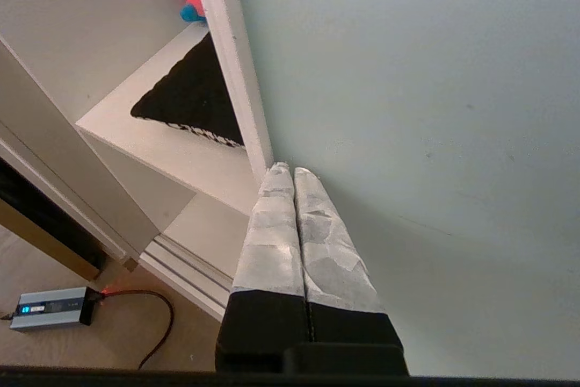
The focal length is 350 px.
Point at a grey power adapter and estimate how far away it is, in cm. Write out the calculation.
Pixel: (55, 308)
Endpoints: (14, 312), (94, 305)
Size in pixels = sqrt((94 - 14)**2 + (312 - 305)**2) = 80 px
Physical size ~ 22.9 cm
Distance = focal length * physical size / size in pixels = 350 * 22.9 / 80 = 100.2 cm
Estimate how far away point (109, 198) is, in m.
0.847
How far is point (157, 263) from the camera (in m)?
1.000
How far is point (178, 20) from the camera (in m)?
0.777
